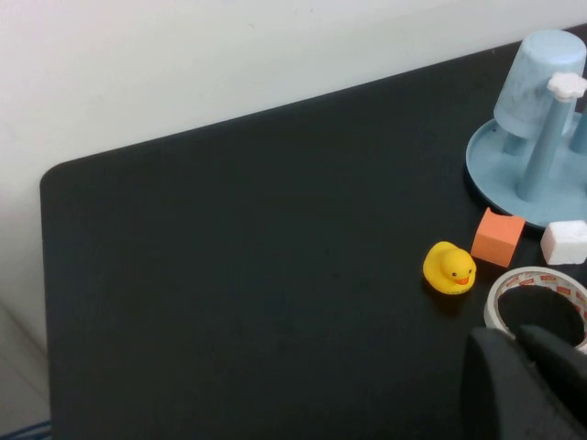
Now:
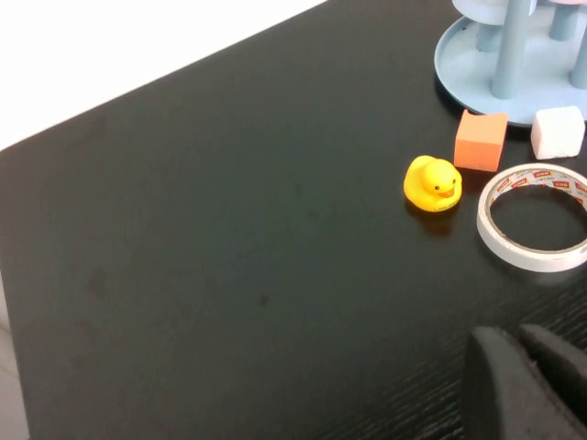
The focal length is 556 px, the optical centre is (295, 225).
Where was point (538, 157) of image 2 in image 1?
[548, 262]
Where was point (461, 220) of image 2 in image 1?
[471, 306]
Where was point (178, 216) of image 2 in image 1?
[214, 255]
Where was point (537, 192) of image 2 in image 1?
[541, 293]
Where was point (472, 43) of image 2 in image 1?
[500, 145]
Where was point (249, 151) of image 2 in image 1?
[287, 206]
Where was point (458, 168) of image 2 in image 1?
[474, 258]
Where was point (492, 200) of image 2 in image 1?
[500, 293]
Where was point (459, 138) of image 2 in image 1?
[479, 233]
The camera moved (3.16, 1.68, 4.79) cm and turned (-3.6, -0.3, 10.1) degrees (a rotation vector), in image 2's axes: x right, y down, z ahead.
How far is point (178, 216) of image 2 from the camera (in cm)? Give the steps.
Match in image 1: (214, 255)
Lens distortion: small
Without the rotation = (214, 255) rotated by (3.6, 0.3, -10.1) degrees = (221, 234)
Disparity in x = 221 - 178 = 43 px
Pixels from centre = 221 - 295 = -74 px
Depth = (focal length * move right - pixels from centre * move ahead) / disparity = (556 * 3.16 - (-74) * 4.79) / 43 = (1756.96 - (-354.46)) / 43 = 2111.42 / 43 = 49.1 cm
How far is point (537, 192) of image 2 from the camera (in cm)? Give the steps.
Match in image 1: (541, 293)
Lens distortion: small
Without the rotation = (541, 293) rotated by (3.6, 0.3, -10.1) degrees = (549, 214)
Disparity in y = 214 - 192 = 22 px
Pixels from centre = 214 - 225 = -11 px
Depth = (focal length * move down - pixels from centre * move ahead) / disparity = (556 * 1.68 - (-11) * 4.79) / 22 = (934.08 - (-52.69)) / 22 = 986.77 / 22 = 44.9 cm
